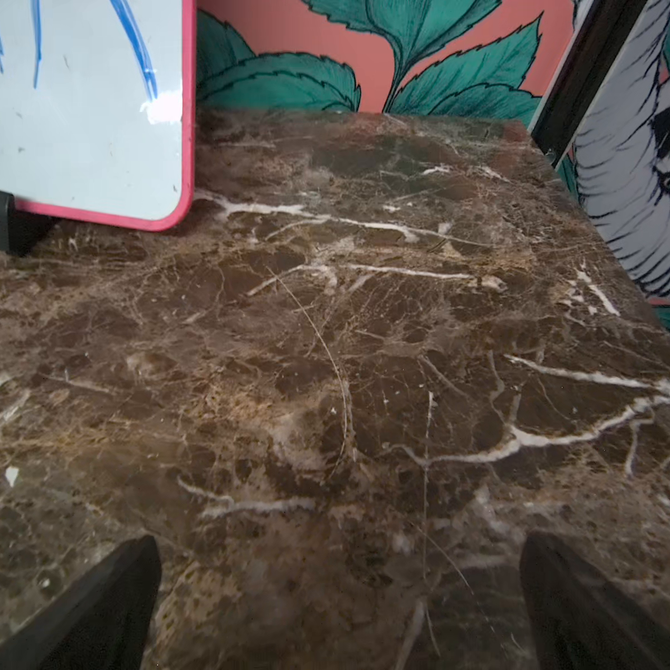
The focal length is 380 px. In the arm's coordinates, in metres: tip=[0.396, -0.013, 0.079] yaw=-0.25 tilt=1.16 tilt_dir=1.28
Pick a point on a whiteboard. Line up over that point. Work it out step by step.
Whiteboard: pixel (35, 99)
Spot straight below the gripper: (320, 600)
Offset right in the picture ≈ -0.168 m
Offset up in the picture ≈ 0.205 m
Picture right, in the arm's axes = (cos(yaw), sin(yaw)) = (cos(-0.25), sin(-0.25)) = (0.969, -0.247)
Picture up, in the arm's axes = (-sin(yaw), cos(yaw)) = (0.247, 0.969)
Move = offset right × picture right + offset up × picture up = -0.168 × (0.969, -0.247) + 0.205 × (0.247, 0.969) = (-0.112, 0.240) m
Target = tip + move = (0.396, -0.013) + (-0.112, 0.240) = (0.284, 0.227) m
Length of the move = √((-0.112)² + 0.240²) = 0.265 m
Lined up before moving (within 0.02 m)? 0.265 ≥ 0.02, so no
